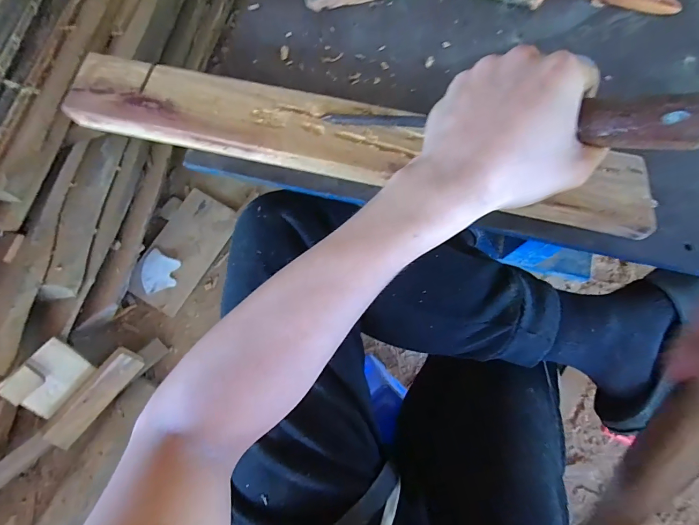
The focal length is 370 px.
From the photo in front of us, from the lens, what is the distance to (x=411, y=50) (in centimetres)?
34.1

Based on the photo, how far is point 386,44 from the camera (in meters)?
0.343

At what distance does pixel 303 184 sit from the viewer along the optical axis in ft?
1.026

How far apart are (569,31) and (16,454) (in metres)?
1.361

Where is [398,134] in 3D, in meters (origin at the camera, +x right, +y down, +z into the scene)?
(0.039, -0.102, 0.295)

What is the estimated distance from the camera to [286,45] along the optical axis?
0.344 meters

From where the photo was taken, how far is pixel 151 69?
31.3cm

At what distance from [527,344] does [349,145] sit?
0.977 ft

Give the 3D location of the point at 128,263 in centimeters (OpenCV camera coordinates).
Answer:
(-56.4, 0.2, 93.9)

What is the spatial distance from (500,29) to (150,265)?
1024 millimetres

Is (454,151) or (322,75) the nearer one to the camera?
(454,151)

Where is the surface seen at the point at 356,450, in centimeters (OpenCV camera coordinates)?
(0.7, 19.9, 39.2)

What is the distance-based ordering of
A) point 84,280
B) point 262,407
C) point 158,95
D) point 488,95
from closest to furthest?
point 488,95 < point 262,407 < point 158,95 < point 84,280

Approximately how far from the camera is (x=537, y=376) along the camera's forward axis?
0.434m

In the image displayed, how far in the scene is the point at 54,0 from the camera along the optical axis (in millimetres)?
856

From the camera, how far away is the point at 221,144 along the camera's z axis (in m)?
0.303

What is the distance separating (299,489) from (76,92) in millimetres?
412

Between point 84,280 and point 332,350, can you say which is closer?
point 332,350

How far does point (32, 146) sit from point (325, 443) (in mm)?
915

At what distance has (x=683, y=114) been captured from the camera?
19.2cm

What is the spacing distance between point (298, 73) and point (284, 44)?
0.035 m

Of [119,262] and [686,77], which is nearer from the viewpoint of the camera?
[686,77]

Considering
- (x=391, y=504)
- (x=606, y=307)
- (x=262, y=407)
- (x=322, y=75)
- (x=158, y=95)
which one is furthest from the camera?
(x=606, y=307)
